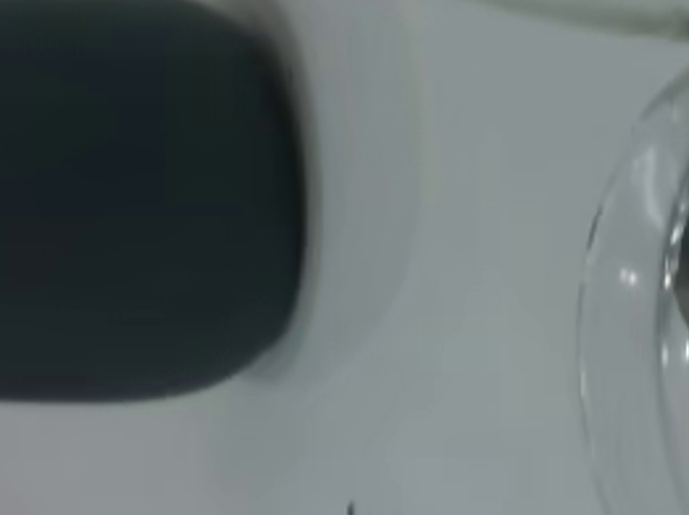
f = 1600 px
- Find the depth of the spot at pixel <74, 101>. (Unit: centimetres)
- 32.1 centimetres
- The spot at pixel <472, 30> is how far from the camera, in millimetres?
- 273 millimetres
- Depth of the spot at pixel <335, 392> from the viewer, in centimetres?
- 33.5 centimetres
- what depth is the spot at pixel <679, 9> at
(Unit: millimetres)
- 218 millimetres
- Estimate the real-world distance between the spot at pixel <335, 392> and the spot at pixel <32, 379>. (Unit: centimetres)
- 6.1 centimetres
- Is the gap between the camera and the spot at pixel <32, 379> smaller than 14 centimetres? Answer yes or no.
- no
